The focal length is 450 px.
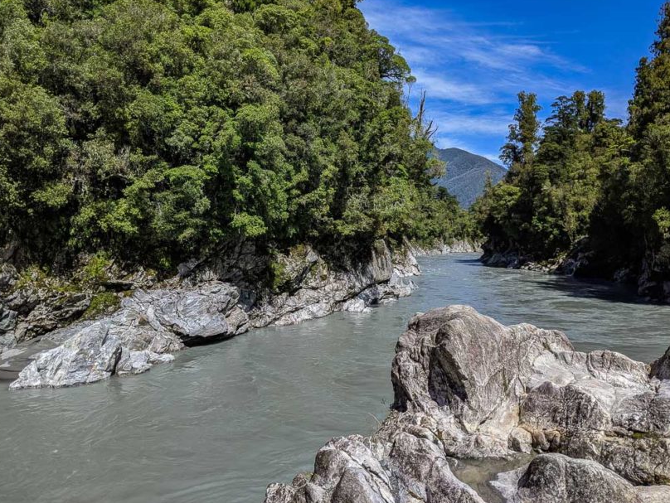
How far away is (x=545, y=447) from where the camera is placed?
26.7 ft

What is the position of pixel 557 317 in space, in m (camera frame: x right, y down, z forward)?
(11.77, 3.51, 23.65)

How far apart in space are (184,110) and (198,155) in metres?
2.28

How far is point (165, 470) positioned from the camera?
8.91 meters

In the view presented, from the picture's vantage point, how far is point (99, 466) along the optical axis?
9.10m

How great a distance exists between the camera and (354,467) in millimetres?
6467

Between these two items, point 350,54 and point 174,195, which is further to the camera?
point 350,54

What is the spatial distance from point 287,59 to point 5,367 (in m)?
20.9

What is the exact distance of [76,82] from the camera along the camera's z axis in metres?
18.7

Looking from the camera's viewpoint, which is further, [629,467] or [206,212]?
[206,212]

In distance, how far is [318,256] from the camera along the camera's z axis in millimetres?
26812

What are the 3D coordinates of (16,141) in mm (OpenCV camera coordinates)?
(-11673, -4050, 16288)

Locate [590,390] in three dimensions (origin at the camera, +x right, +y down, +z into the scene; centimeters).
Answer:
(493, 268, 863)

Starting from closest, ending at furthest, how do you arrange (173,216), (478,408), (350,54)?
(478,408)
(173,216)
(350,54)

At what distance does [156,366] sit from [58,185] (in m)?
8.41

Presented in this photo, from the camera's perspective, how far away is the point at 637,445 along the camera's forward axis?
733cm

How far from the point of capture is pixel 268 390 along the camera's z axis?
13450mm

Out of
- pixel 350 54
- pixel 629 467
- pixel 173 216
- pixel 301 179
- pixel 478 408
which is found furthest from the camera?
pixel 350 54

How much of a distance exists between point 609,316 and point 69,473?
24802 millimetres

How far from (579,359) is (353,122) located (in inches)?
853

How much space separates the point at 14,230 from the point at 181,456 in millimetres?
13368

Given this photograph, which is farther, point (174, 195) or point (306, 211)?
point (306, 211)

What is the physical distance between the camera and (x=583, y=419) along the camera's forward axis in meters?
8.14
